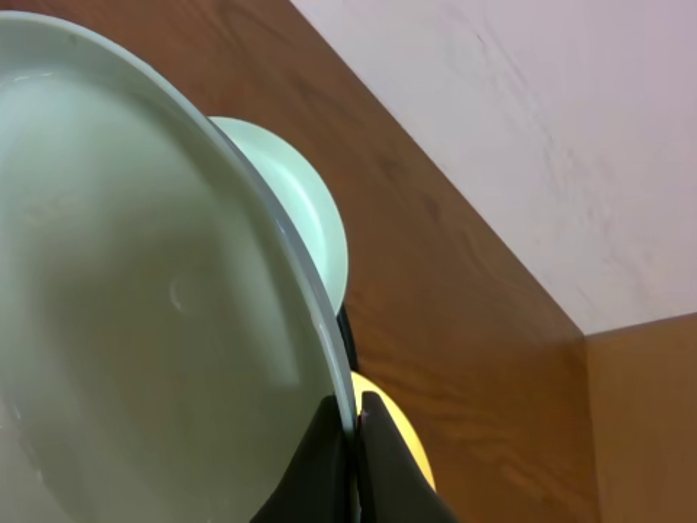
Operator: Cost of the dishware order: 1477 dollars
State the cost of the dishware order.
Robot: The dishware order costs 1477 dollars.
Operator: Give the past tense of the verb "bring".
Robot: Brought
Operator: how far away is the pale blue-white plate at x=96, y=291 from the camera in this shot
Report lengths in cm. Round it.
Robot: 14
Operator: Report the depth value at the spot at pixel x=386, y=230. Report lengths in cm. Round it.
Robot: 54
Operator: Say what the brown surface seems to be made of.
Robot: Wood, or a wood-look material
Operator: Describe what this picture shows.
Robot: A dark gripper holds the rim of a big pale dish, with a mint-coloured round dish and a yellow rounded object partly hidden behind it over a brown surface.
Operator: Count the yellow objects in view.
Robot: There is one yellow object in view.
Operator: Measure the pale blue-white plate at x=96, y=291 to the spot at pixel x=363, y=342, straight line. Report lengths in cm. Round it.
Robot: 33
